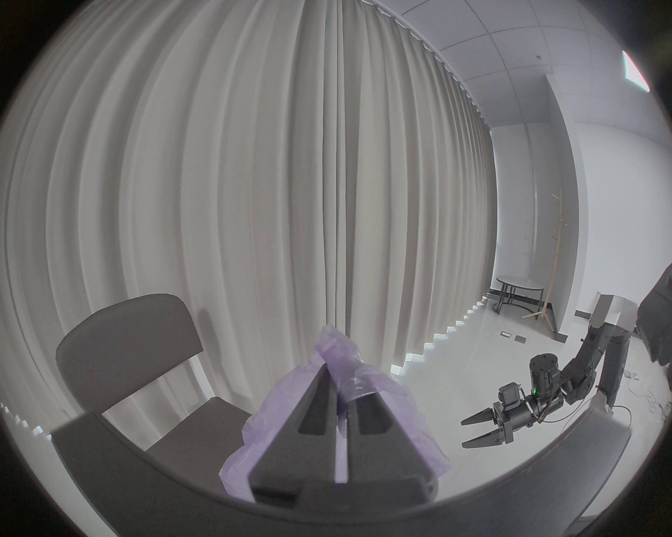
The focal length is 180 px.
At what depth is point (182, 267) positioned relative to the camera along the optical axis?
48.7 centimetres

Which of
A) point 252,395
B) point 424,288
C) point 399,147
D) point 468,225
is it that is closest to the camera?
point 252,395

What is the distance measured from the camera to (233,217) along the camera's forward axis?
0.51 meters

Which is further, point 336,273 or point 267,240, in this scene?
point 336,273

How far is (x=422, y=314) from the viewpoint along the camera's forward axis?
1205mm

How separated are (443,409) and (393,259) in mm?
916

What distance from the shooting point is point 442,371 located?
1089 mm

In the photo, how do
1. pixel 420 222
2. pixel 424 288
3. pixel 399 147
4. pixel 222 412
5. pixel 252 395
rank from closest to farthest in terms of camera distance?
pixel 222 412, pixel 252 395, pixel 399 147, pixel 420 222, pixel 424 288

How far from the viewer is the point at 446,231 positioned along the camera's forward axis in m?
1.19

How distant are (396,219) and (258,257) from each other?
2.161 ft

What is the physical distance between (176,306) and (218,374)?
375 mm

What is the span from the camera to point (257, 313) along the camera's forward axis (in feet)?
2.09

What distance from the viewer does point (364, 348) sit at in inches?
38.13

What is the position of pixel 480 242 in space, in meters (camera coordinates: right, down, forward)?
(1.651, -0.315, 1.736)

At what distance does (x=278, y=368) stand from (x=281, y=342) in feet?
0.49

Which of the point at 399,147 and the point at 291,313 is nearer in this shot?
the point at 291,313

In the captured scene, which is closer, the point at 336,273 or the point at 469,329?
the point at 336,273

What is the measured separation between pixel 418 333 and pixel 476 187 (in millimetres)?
1636

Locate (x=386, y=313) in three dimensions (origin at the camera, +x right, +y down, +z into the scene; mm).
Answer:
(276, 238, 958)

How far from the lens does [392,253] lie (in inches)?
35.24

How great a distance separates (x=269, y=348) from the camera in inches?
26.28

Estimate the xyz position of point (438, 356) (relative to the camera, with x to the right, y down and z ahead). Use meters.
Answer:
(0.823, 0.700, 1.258)

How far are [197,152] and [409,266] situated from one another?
3.585ft
